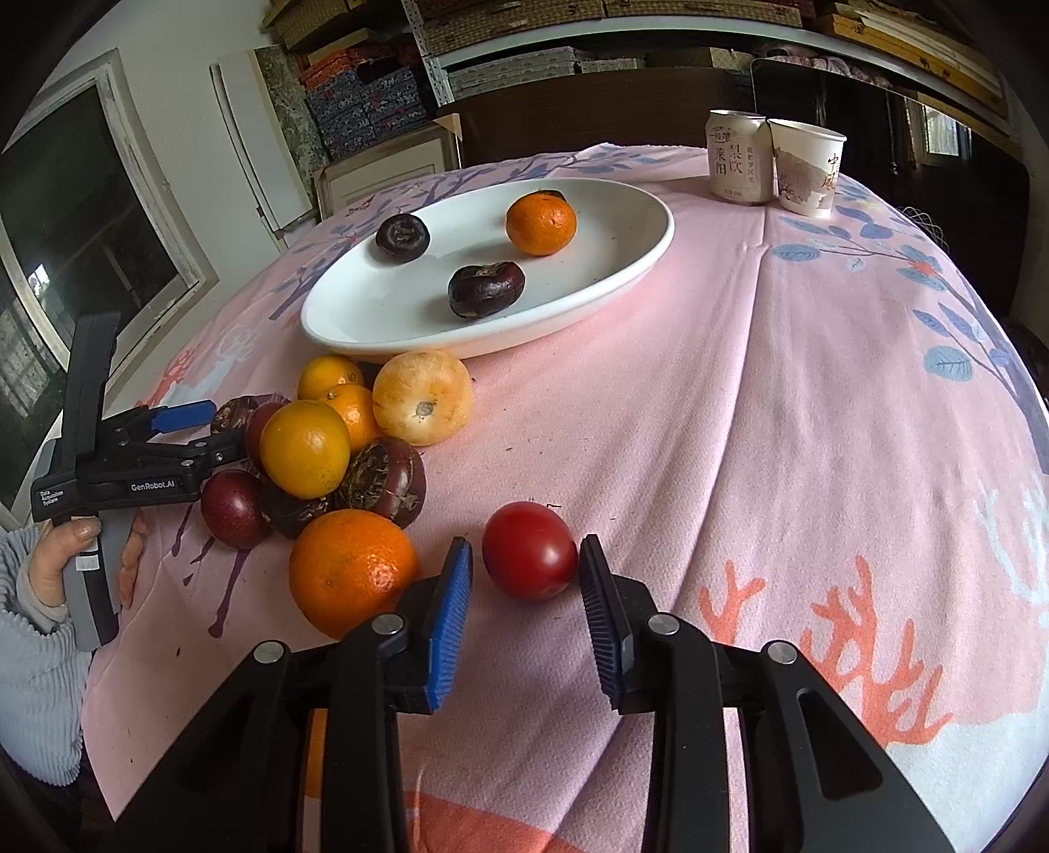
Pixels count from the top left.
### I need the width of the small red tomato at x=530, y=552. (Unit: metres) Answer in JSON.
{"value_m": 0.03}

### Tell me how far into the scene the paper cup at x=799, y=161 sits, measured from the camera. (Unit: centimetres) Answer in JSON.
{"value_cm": 21}

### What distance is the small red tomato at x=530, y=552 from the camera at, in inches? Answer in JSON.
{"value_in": 4}

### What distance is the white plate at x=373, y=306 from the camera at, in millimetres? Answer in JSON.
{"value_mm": 270}

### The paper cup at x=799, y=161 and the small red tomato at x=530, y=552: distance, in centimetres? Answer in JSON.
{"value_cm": 36}

